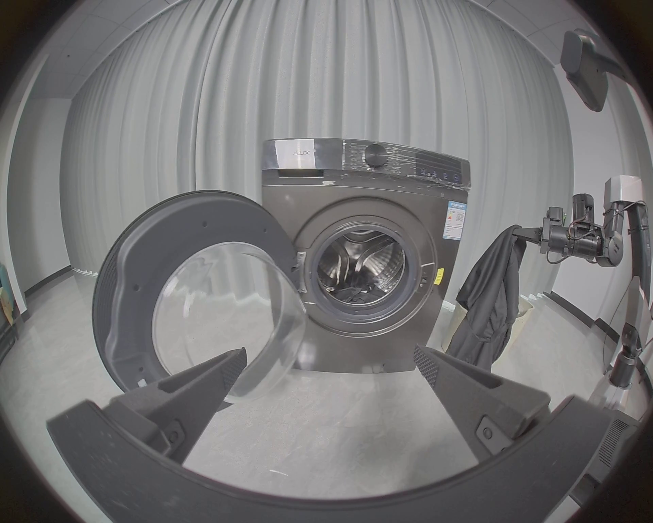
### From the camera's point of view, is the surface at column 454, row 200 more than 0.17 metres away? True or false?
True.

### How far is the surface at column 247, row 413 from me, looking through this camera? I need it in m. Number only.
0.476

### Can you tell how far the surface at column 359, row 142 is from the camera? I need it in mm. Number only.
396

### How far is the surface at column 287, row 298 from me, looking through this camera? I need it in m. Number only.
0.380

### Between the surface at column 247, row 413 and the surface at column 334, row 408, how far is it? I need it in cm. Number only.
32.0

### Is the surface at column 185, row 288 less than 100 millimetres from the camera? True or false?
False.

